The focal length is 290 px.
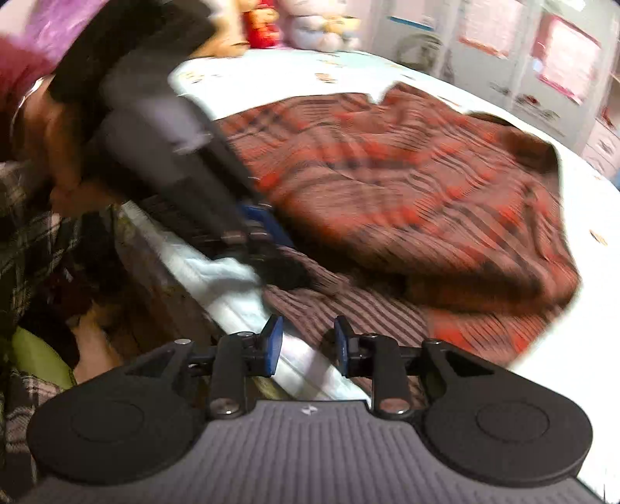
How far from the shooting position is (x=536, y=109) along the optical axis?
1.533 meters

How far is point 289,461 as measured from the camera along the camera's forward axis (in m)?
0.046

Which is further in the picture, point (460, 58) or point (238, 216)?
point (460, 58)

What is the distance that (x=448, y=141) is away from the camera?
16.02 inches

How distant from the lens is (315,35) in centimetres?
116.0

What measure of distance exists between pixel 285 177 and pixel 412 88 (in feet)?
1.711

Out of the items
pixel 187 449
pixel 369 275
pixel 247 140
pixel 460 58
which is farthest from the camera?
pixel 460 58

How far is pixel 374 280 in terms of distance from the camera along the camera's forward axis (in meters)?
0.198

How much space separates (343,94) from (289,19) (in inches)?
46.67

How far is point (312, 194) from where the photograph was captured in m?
0.226

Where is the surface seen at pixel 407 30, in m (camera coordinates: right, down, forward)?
(0.825, -1.940, 1.840)

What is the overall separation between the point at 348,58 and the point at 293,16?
414mm

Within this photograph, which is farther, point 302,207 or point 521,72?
point 521,72

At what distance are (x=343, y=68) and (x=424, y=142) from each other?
2.207ft

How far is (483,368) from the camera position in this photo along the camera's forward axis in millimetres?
69

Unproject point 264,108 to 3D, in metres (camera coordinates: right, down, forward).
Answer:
(-0.065, -0.201, 0.359)

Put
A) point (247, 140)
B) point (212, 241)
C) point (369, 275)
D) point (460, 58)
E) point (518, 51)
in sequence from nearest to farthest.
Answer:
point (212, 241) < point (369, 275) < point (247, 140) < point (518, 51) < point (460, 58)

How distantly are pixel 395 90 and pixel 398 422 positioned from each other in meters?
0.669

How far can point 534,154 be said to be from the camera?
0.418 metres

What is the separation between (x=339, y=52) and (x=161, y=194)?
153.9 centimetres

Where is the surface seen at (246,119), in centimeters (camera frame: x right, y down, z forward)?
(-8.7, -18.0, 34.9)

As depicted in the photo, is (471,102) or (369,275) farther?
(471,102)

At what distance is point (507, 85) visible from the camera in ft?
5.261
